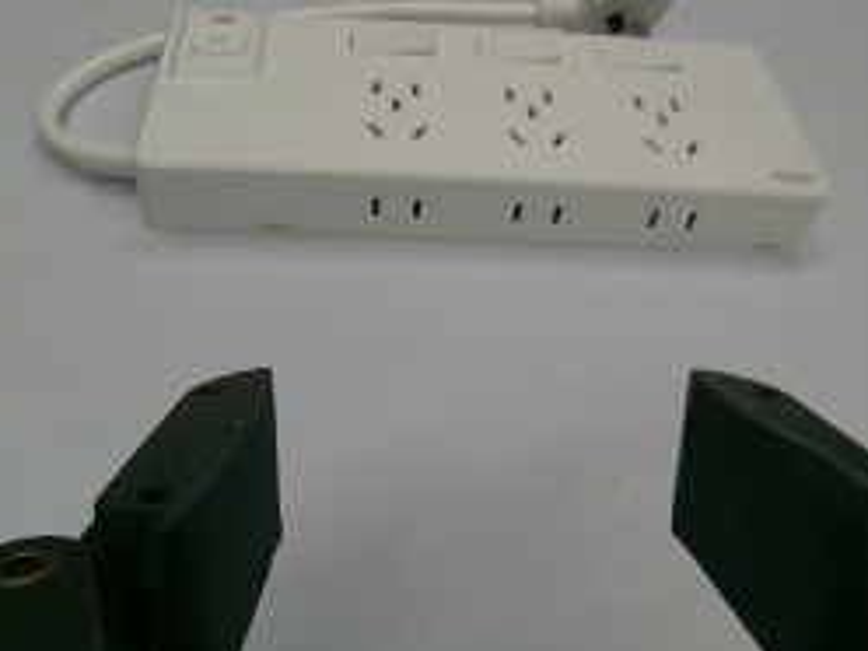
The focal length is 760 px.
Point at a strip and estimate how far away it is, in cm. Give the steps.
Position in the image: (477, 131)
Endpoints: (44, 102), (799, 130)
Size in pixels = sqrt((799 - 44)**2 + (130 - 102)**2) = 756 px
Actual size ~ 25.5 cm
Distance from the camera = focal length * actual size / size in pixels = 760 * 25.5 / 756 = 25.6 cm
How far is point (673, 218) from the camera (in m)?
0.239
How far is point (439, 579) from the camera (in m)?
0.180
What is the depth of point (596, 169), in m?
0.232
